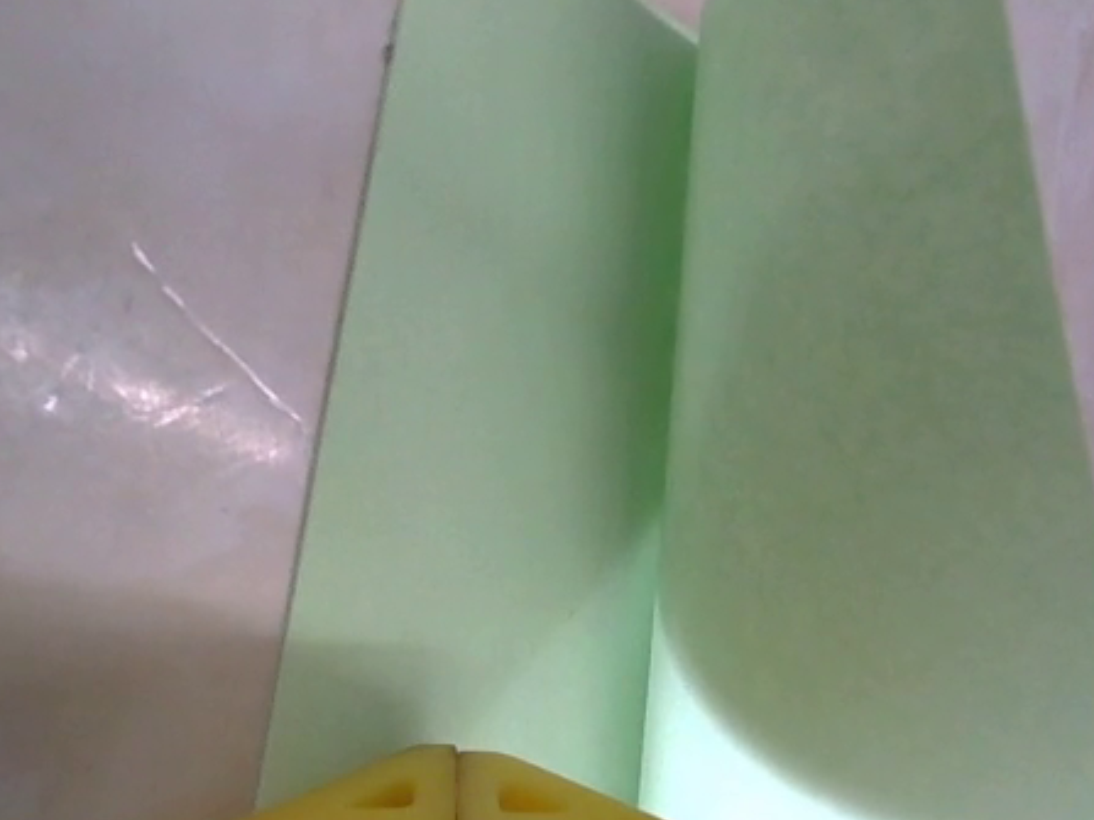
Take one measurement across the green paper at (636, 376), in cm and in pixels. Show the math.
Physical size: about 5.7 cm
Edge pixels: (342, 326), (1085, 454)
Size in the image = sqrt((1085 - 342)^2 + (454 - 326)^2) = 754 px
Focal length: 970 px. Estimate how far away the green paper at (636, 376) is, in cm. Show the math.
Distance from the camera = focal length * physical size / size in the image = 970 * 5.7 / 754 = 7.3 cm
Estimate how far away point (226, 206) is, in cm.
6.8
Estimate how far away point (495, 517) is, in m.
0.096
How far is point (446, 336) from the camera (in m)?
0.086
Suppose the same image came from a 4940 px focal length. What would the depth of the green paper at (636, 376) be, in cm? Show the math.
Distance from the camera = focal length * physical size / size in the image = 4940 * 5.7 / 754 = 37.3 cm
